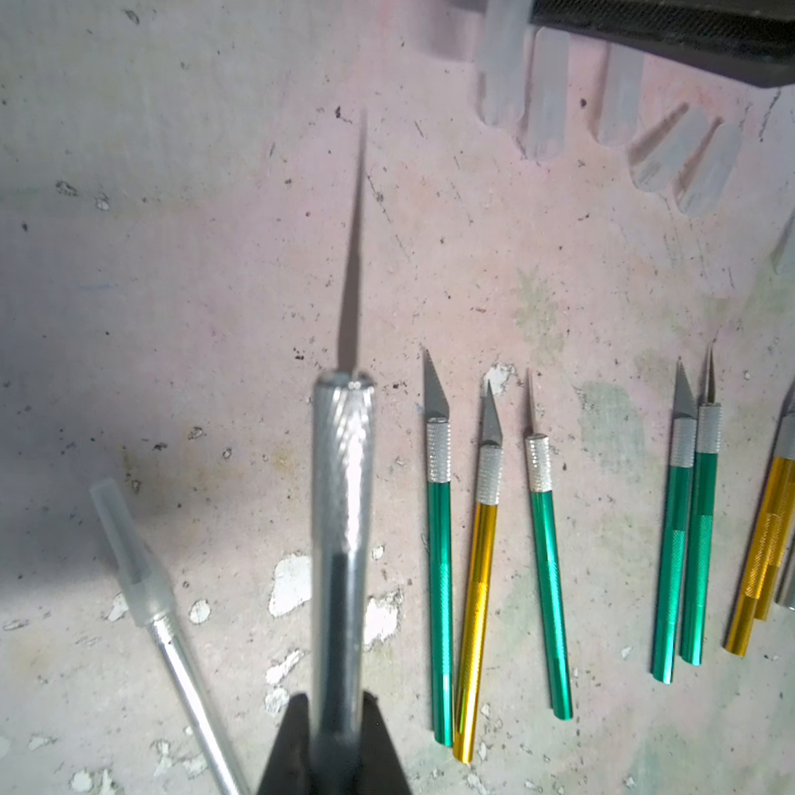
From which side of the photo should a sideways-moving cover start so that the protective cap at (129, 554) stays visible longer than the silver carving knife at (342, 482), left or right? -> right
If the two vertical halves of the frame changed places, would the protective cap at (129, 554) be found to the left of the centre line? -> no
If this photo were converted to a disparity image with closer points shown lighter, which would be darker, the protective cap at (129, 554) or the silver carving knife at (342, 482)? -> the protective cap
